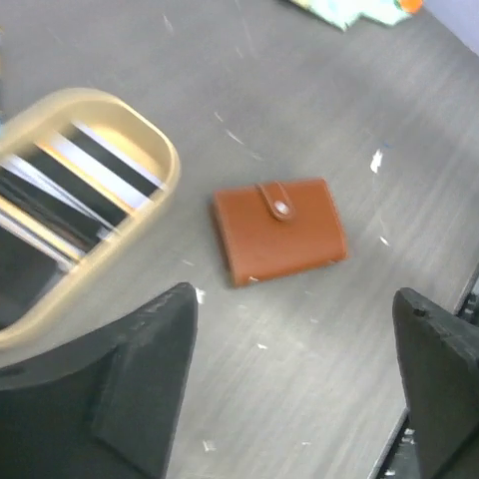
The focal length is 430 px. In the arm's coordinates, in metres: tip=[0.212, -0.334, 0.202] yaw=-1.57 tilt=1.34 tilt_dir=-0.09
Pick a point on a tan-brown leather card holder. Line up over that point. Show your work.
Tan-brown leather card holder: pixel (277, 224)
Going straight down, the gripper lands at: (203, 375)
Gap right in the image ~ 0.045 m
Gap up in the image ~ 0.118 m
Image right, in the arm's axes = (cos(yaw), sin(yaw)) = (cos(-1.57), sin(-1.57)) = (0.001, -1.000)
Image up, in the arm's axes = (-sin(yaw), cos(yaw)) = (1.000, 0.001)
Move = gap right * image right + gap up * image up = 0.045 * (0.001, -1.000) + 0.118 * (1.000, 0.001) = (0.118, -0.045) m
Target = tip + move = (0.212, -0.334) + (0.118, -0.045) = (0.330, -0.379) m
Length of the move = sqrt(0.118**2 + (-0.045)**2) = 0.126 m
Lined up before the move (within 0.02 m)? 0.126 >= 0.02, so no
